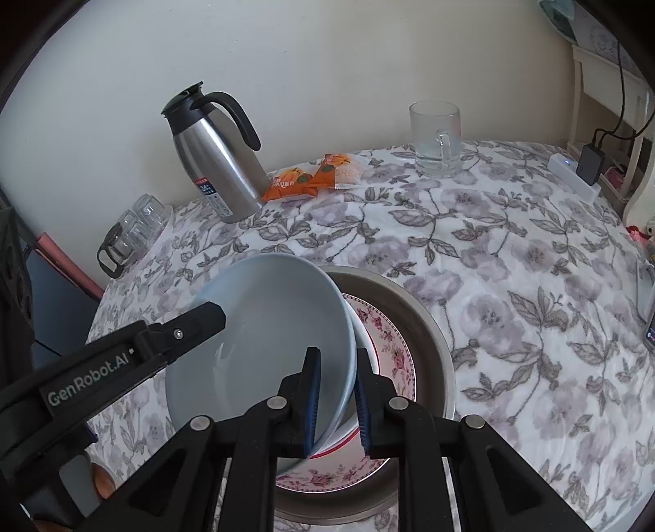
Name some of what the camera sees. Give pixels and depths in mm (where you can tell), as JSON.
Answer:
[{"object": "white red-rimmed bowl", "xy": [362, 340]}, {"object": "rose-patterned plate", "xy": [389, 340], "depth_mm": 200}, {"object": "glass mug", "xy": [436, 139]}, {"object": "steel thermos jug", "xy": [216, 160], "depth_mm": 349}, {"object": "grey metal pan", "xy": [426, 327], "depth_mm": 186}, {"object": "power strip", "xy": [573, 172]}]

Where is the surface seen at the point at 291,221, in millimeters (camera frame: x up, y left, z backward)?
(104, 63, -378)

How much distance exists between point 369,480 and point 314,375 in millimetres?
121

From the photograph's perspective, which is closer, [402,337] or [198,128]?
[402,337]

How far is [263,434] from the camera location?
0.062 m

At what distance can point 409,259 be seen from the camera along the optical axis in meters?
0.293

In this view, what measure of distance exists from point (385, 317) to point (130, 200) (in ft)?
2.847

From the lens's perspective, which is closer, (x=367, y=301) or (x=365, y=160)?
(x=367, y=301)

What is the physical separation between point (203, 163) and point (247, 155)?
0.262 feet

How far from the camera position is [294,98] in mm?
395

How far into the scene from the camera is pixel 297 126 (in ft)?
1.482

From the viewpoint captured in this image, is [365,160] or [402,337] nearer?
[402,337]

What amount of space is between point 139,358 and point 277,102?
0.527 metres

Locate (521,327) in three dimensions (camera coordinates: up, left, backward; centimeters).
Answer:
(-4.1, -19.9, -20.7)

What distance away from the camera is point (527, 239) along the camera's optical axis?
251 millimetres

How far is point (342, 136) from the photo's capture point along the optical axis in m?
0.469

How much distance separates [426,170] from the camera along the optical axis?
0.360 m

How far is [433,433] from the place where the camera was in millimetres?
60
